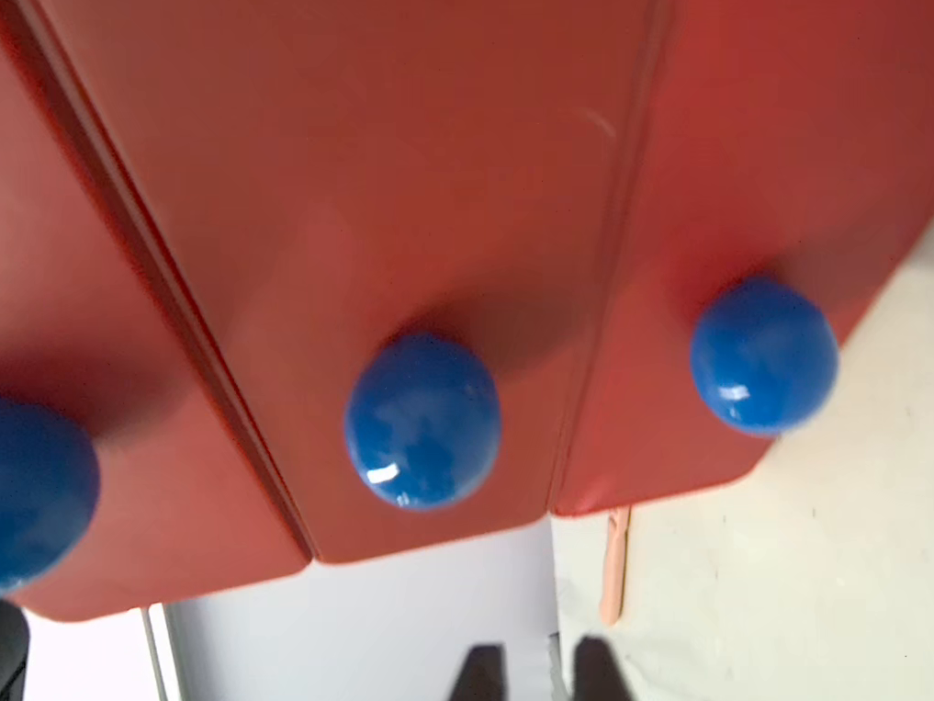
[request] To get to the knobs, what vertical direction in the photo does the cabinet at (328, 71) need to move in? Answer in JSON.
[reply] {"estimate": "down"}
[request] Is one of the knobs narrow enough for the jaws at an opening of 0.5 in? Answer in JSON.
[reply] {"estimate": false}
